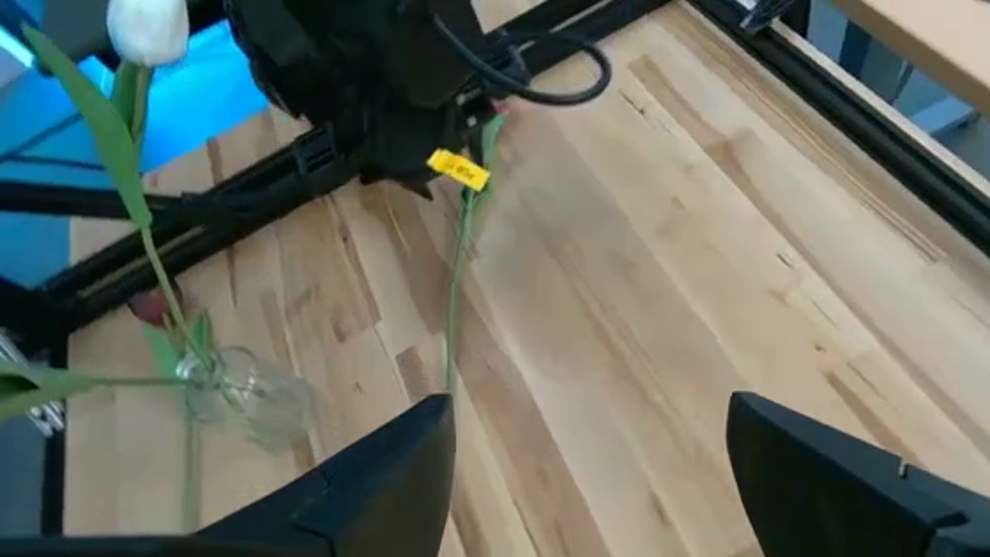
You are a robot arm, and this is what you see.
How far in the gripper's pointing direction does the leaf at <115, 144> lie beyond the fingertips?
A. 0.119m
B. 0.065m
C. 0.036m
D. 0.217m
D.
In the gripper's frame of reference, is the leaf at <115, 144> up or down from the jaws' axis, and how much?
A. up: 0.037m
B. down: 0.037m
A.
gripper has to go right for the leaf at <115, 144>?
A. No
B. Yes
A.
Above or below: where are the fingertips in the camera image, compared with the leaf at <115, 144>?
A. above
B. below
B.
